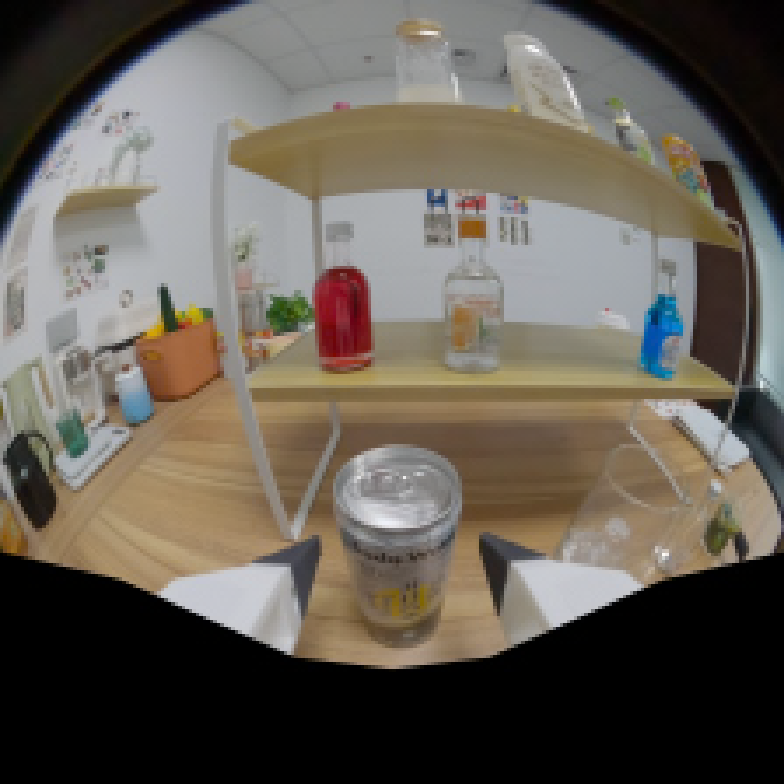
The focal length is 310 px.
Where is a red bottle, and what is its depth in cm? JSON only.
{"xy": [341, 295], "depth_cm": 18.0}
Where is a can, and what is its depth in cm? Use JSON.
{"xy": [397, 509], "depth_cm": 11.0}
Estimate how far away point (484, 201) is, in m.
1.60
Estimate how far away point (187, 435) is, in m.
0.43
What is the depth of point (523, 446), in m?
0.38
